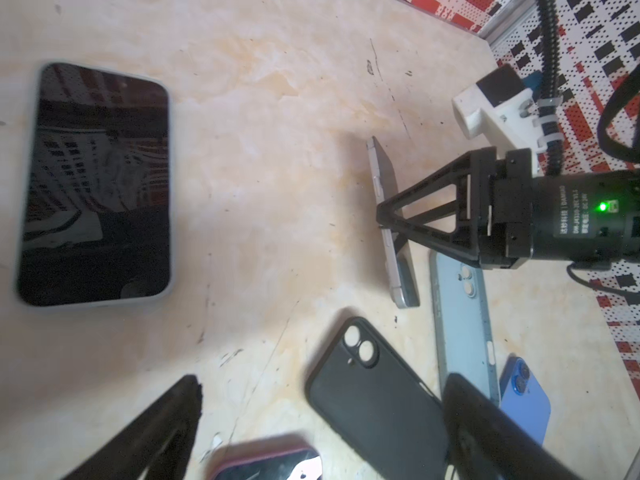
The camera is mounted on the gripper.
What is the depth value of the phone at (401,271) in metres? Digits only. 0.221
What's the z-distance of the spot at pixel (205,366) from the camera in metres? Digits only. 0.174
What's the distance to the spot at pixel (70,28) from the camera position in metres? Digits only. 0.193
